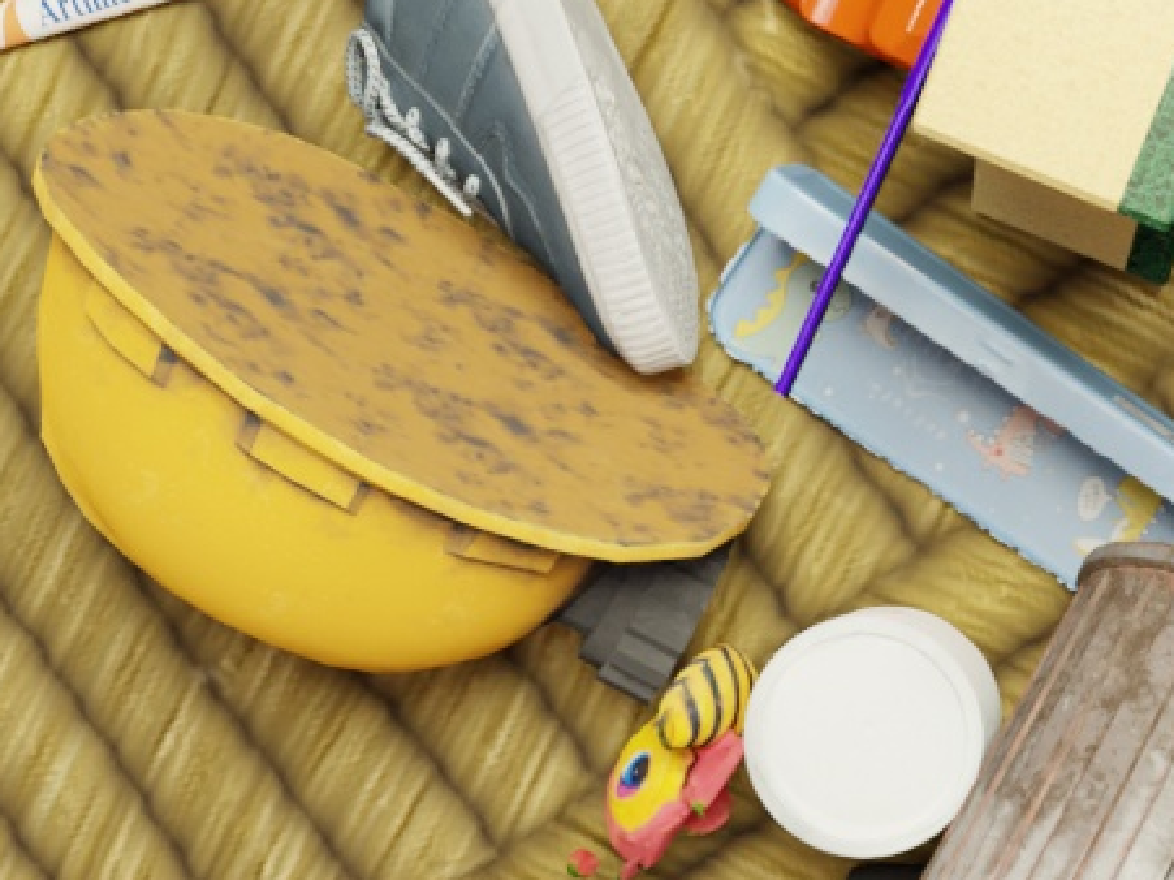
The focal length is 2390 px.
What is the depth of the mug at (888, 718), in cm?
83.1
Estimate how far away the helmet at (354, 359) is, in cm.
81.4
